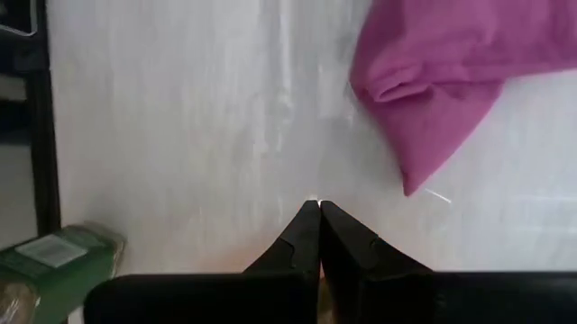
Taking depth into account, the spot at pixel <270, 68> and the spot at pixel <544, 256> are 230 millimeters apart.
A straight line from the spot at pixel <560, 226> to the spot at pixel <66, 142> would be 367 millimeters long.
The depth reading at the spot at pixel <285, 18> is 203 millimeters.
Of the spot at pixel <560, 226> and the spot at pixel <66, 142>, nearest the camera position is the spot at pixel <560, 226>.
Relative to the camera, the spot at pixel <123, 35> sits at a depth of 217 millimeters.
